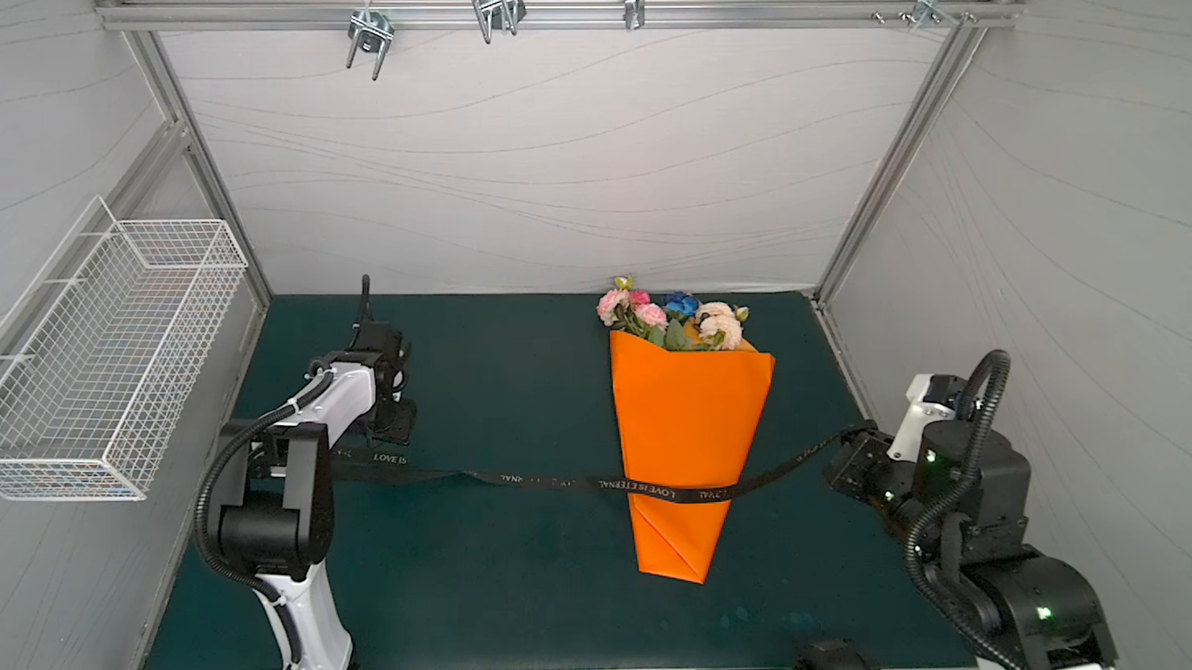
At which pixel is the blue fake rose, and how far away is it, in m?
(687, 304), 1.170 m
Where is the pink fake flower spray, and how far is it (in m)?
(611, 306), 1.169 m
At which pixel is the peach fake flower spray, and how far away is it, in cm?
(718, 326), 112.2 cm
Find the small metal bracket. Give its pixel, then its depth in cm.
(634, 9), 79.9 cm
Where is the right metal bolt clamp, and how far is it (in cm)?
(926, 6), 78.4 cm
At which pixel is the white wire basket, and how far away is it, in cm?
(84, 390), 69.6 cm
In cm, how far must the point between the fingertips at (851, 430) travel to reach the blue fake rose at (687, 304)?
53.8
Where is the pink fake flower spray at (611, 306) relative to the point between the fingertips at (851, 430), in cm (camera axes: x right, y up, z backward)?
-19.6, 17.7, -50.4
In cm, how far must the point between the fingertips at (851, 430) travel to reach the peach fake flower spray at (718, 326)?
47.7
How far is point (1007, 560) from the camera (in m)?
0.430
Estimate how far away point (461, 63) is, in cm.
90.2
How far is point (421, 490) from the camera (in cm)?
99.1
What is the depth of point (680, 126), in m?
0.976
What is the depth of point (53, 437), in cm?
65.3
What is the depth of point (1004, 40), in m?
0.826
